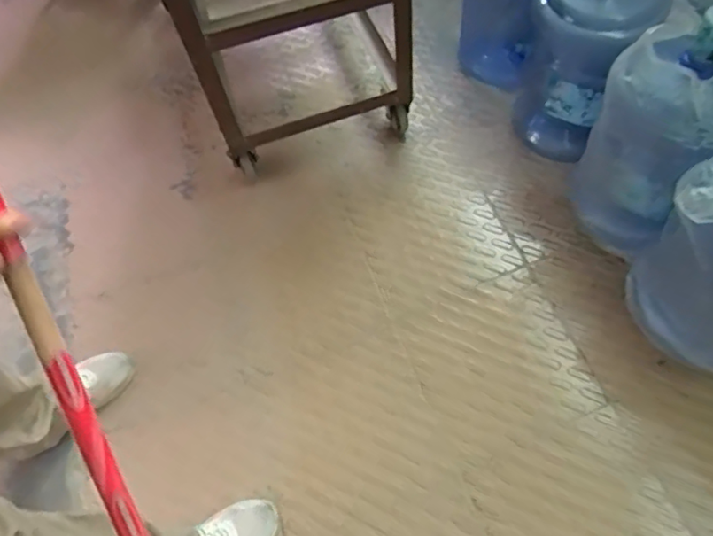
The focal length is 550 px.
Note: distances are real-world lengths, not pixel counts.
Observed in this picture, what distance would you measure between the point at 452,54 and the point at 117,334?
1114 mm

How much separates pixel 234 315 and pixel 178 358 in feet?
0.456

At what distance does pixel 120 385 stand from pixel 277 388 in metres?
0.304

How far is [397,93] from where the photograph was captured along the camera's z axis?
1199 mm

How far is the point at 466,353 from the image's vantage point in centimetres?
106.7

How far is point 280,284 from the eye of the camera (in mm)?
1170

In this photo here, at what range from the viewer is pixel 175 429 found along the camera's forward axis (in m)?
1.085

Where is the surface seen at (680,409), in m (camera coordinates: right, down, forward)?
(0.598, 0.261, 0.988)

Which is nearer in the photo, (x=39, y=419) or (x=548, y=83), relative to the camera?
(x=39, y=419)

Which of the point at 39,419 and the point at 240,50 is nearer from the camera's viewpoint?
the point at 39,419

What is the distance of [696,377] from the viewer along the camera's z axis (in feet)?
3.304

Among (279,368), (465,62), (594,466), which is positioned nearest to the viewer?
(594,466)

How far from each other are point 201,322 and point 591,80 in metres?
0.943

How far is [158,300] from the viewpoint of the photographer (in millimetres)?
1233

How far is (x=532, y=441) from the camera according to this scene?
97.9 centimetres

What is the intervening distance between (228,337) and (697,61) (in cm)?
98.2

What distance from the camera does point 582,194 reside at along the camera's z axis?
1.117 meters

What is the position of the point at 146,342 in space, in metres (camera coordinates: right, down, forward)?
(-0.437, 0.153, 1.189)

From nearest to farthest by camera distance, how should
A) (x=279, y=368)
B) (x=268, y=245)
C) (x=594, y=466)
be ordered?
(x=594, y=466)
(x=279, y=368)
(x=268, y=245)

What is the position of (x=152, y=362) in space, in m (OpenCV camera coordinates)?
(-0.415, 0.192, 1.166)

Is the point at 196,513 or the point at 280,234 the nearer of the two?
the point at 196,513

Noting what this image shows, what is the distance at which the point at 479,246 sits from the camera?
116.8 cm

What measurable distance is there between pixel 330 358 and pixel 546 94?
732 millimetres
